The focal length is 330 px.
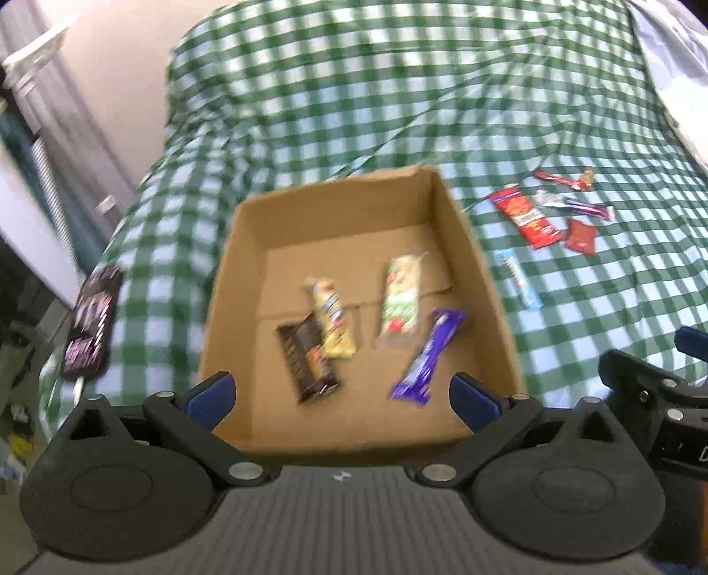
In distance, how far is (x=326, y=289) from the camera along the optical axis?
0.406 m

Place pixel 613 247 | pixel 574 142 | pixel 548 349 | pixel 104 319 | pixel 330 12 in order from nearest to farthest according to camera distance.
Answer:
1. pixel 104 319
2. pixel 548 349
3. pixel 613 247
4. pixel 330 12
5. pixel 574 142

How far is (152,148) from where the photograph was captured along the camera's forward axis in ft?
2.640

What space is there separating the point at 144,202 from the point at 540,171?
0.705m

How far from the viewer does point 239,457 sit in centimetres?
6.3

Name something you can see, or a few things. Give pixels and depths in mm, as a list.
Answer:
- dark brown bar (307, 358): 362 mm
- green checked cloth (398, 110): 573 mm
- black phone (90, 327): 285 mm
- yellow bar (329, 322): 374 mm
- green label (400, 301): 368 mm
- open cardboard box (468, 247): 321 mm

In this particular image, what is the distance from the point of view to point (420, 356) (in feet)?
1.072

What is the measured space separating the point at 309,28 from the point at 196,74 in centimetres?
25.0

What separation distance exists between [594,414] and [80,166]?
0.969 m

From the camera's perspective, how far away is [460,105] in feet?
1.652

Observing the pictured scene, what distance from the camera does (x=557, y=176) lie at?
507mm

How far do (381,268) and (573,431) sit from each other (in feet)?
1.248

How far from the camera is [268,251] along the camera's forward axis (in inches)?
19.52

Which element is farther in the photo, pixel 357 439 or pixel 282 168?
pixel 282 168

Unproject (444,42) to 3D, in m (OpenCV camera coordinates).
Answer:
(0.198, -0.500, 0.489)

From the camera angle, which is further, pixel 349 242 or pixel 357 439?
pixel 349 242

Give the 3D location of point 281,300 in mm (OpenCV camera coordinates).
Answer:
(-84, 8, 435)

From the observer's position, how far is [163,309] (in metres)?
0.334
